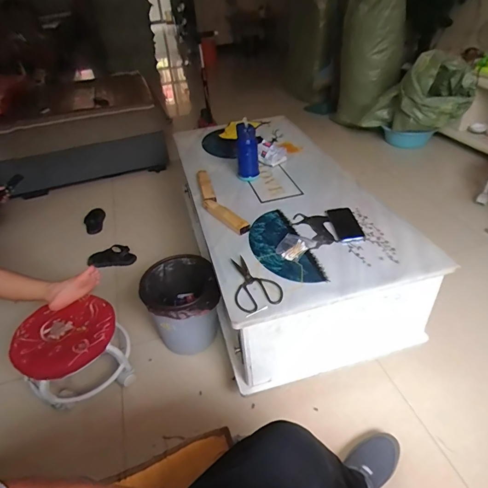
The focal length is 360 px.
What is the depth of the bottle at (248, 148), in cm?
129.9
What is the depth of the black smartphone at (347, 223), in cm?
107.0
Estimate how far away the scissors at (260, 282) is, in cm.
89.5
